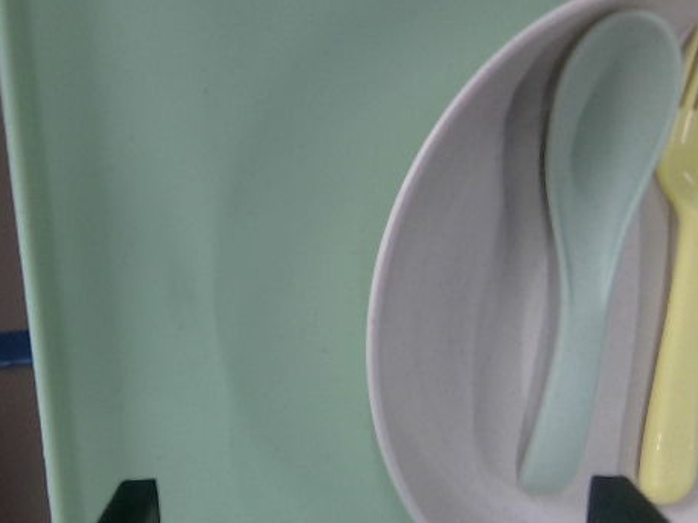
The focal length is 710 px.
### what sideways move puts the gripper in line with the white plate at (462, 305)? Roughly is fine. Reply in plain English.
The off-center distance of the white plate from the gripper centerline is 3 centimetres right.

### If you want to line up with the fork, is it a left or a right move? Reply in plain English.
For alignment with the fork, the direction of travel is right.

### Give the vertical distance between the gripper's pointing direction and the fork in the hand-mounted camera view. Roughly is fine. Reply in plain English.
Measured in the wrist cam image, the fork's vertical distance from the end effector's aim line is 8 centimetres up.

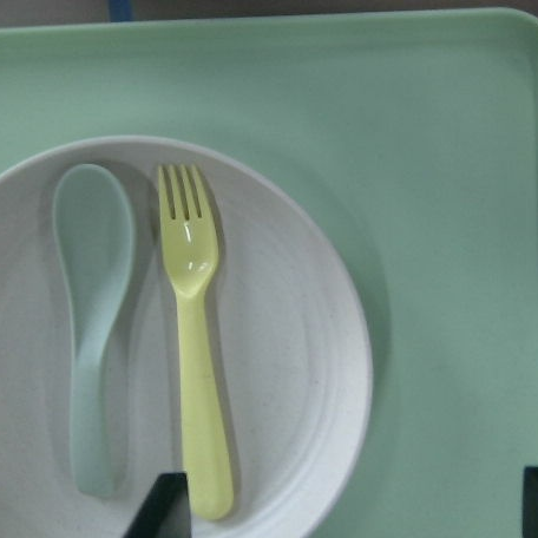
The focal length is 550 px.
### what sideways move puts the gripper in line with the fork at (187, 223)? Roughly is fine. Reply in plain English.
The off-center distance of the fork from the gripper centerline is 7 centimetres left.

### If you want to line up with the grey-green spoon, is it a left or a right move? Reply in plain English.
For alignment with the grey-green spoon, the direction of travel is left.

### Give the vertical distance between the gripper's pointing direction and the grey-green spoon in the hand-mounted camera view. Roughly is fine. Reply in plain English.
Measured in the wrist cam image, the grey-green spoon's vertical distance from the end effector's aim line is 8 centimetres up.

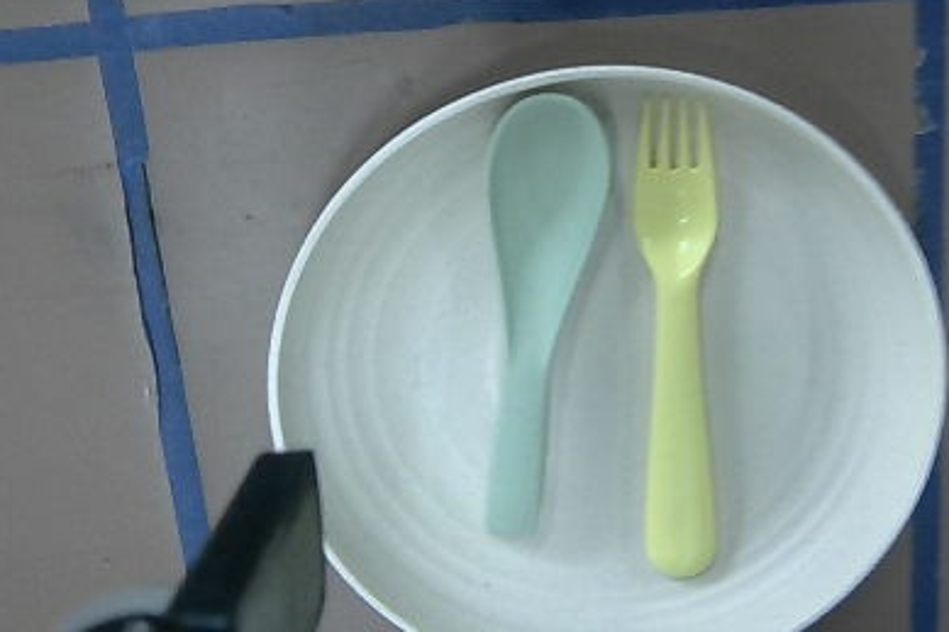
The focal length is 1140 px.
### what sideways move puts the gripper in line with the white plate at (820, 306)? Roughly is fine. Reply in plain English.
The off-center distance of the white plate from the gripper centerline is 6 centimetres right.

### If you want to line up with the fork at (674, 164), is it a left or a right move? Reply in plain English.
For alignment with the fork, the direction of travel is right.

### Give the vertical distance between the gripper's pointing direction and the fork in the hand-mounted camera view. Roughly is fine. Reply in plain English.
Measured in the wrist cam image, the fork's vertical distance from the end effector's aim line is 1 centimetre up.

